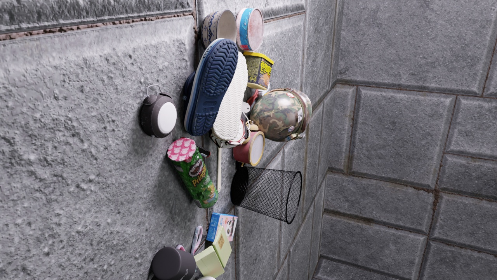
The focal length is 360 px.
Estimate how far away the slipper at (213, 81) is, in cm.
87.2
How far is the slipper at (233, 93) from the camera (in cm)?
98.3
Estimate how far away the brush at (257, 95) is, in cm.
129.7
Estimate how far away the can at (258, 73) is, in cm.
118.8
